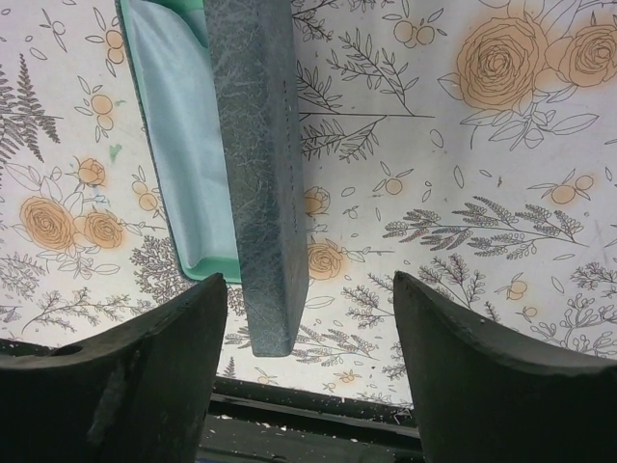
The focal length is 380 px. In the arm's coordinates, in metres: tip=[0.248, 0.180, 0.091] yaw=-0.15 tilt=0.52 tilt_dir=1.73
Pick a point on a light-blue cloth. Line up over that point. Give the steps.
Light-blue cloth: pixel (170, 55)
Spot straight below the gripper: (332, 218)
Gap right in the picture ≈ -0.077 m
Gap up in the picture ≈ 0.087 m
Picture right, in the arm's axes = (cos(yaw), sin(yaw)) = (cos(-0.15), sin(-0.15)) = (0.989, -0.149)
Picture up, in the arm's axes = (-sin(yaw), cos(yaw)) = (0.149, 0.989)
Move = gap right · picture right + gap up · picture up = -0.077 · (0.989, -0.149) + 0.087 · (0.149, 0.989) = (-0.063, 0.098) m
New position = tip + move = (0.248, 0.180) + (-0.063, 0.098) = (0.185, 0.278) m
Length of the move = √((-0.063)² + 0.098²) = 0.117 m
Lined up already (within 0.02 m)? 0.117 ≥ 0.02, so no
